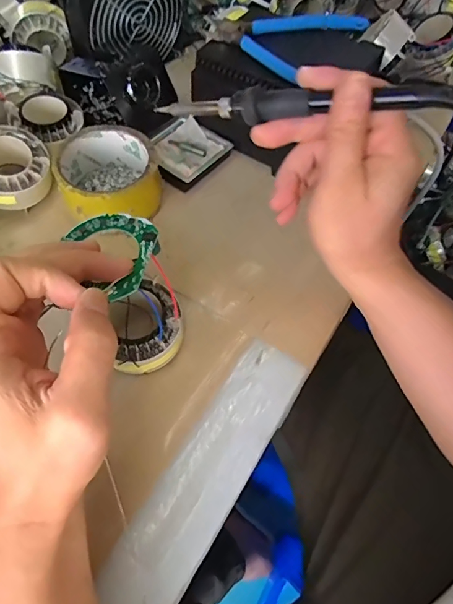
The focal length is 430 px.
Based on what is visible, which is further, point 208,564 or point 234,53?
point 208,564

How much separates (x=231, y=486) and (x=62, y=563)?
12.4 centimetres

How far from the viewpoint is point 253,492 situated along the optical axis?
91.7 centimetres

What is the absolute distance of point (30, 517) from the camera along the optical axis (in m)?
0.192

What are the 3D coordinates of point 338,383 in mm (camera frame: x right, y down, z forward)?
(127, 93, 491)

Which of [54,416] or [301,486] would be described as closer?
[54,416]

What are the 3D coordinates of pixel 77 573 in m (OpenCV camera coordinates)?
(-0.071, 0.129, 0.206)

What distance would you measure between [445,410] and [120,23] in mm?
458

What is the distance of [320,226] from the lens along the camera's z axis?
0.904 ft

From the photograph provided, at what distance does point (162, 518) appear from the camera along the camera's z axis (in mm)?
285

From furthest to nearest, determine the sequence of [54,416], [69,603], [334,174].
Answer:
[334,174], [69,603], [54,416]

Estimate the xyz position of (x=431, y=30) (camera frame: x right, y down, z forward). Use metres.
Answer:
(0.234, -0.311, 0.493)

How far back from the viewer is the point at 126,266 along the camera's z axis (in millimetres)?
247

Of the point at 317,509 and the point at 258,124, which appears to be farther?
the point at 317,509

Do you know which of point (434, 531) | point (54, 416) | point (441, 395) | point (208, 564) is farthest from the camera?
point (208, 564)

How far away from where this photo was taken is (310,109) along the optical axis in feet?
0.886

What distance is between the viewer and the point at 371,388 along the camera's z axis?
1.598 ft

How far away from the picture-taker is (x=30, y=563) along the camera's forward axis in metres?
0.190

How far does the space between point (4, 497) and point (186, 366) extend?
160 millimetres

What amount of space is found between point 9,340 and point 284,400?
20.2 cm

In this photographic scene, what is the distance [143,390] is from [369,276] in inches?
7.12

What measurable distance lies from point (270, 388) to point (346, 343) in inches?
7.40

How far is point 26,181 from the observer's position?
36.6cm
